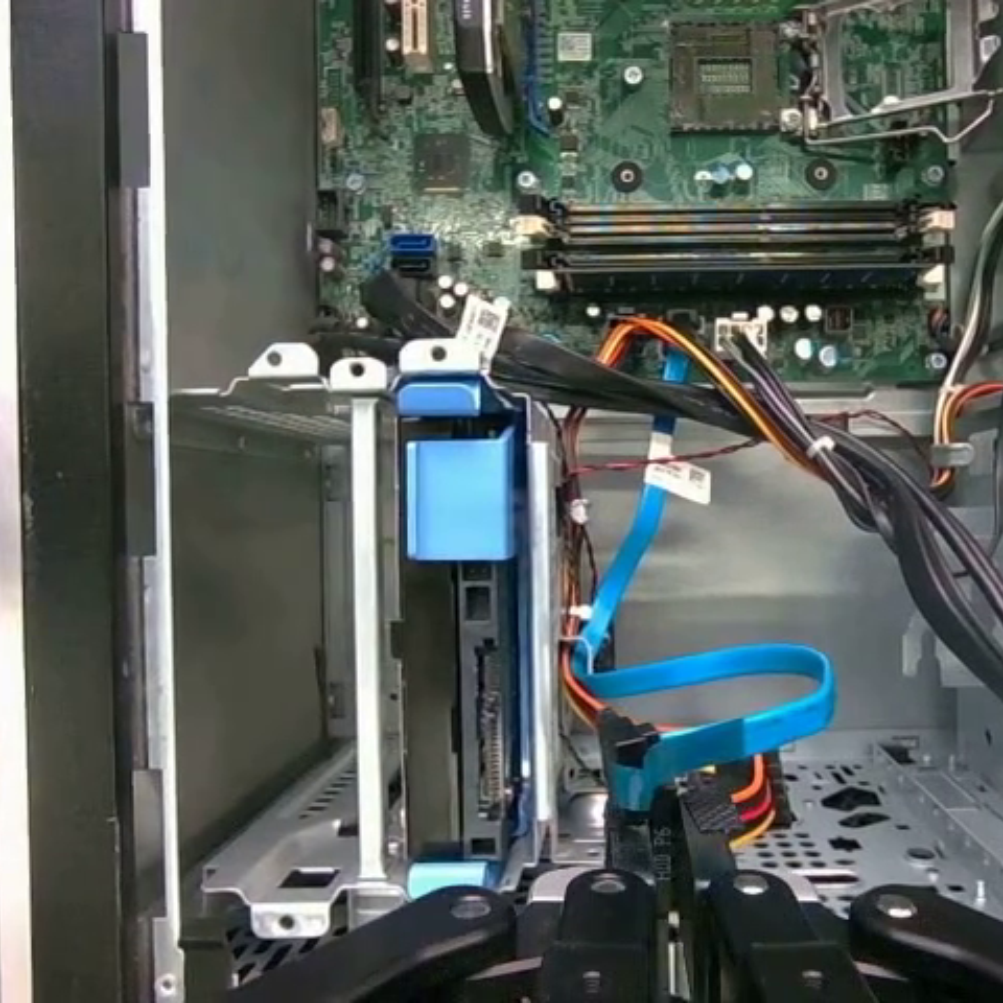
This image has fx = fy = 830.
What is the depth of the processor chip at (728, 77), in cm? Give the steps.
True span ~ 4.1 cm
Endpoints: (671, 77), (778, 77)
Apparent span = 778 - 671 = 107 px
Depth = focal length * true span / apparent span = 830 * 4.1 / 107 = 31.8 cm
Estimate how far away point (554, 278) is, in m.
0.297
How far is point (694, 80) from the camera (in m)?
0.318
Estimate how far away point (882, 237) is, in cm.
31.1
